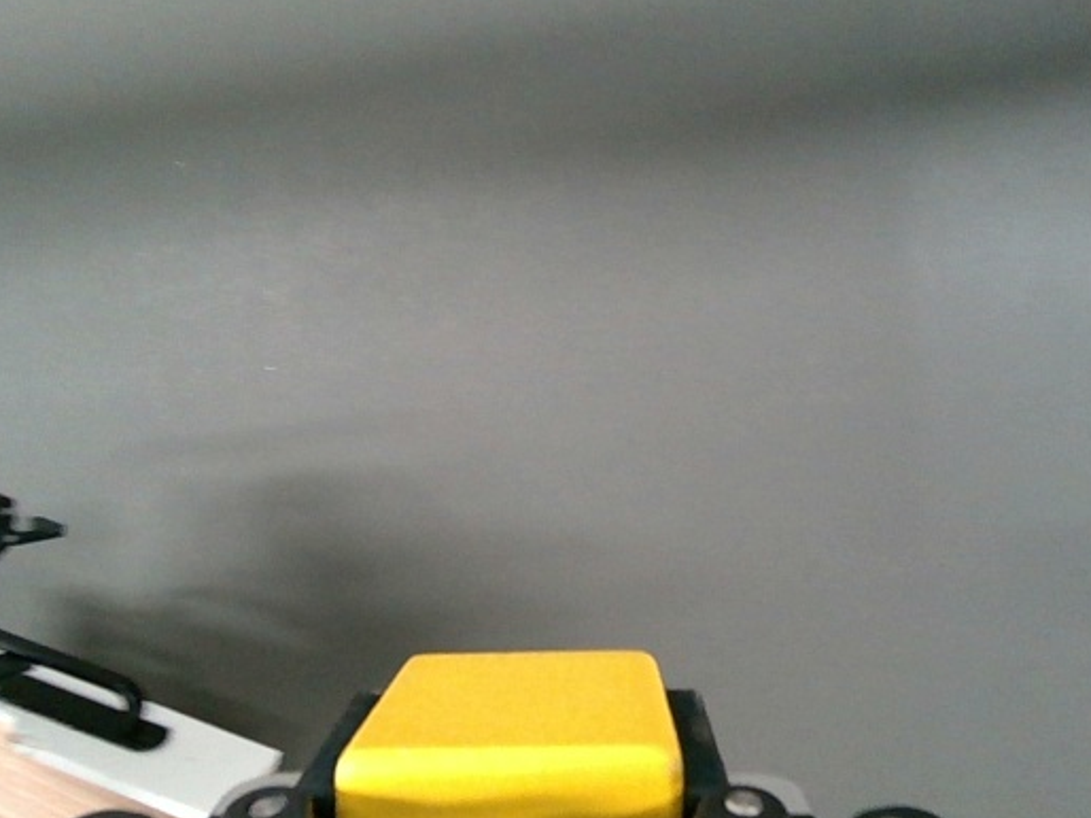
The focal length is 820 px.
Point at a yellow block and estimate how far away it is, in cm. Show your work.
Position in the image: (508, 780)
Endpoints: (336, 806), (680, 806)
Apparent span = 680 − 336 = 344 px
Actual span ≈ 5.4 cm
Depth = focal length × actual span ÷ apparent span = 820 × 5.4 ÷ 344 = 12.9 cm
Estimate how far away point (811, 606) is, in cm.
58.1
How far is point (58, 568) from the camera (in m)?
0.679
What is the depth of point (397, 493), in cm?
61.7
